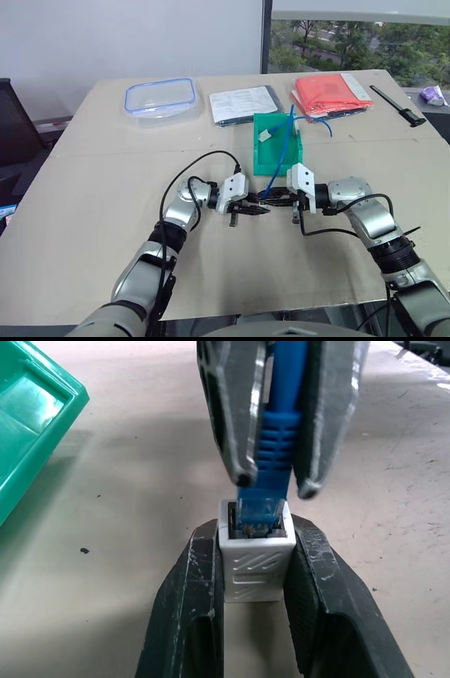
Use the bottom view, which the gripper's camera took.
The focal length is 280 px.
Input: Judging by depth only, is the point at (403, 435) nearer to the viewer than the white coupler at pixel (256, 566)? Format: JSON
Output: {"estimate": false}
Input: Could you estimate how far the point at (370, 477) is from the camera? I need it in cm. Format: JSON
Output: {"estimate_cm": 13.1}
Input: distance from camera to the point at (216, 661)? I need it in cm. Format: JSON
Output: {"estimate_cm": 6.3}
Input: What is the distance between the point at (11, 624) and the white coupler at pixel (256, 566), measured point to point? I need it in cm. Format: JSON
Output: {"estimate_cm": 8.1}
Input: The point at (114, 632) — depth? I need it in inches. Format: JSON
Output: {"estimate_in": 3.4}
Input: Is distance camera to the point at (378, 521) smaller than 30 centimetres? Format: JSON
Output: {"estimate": true}
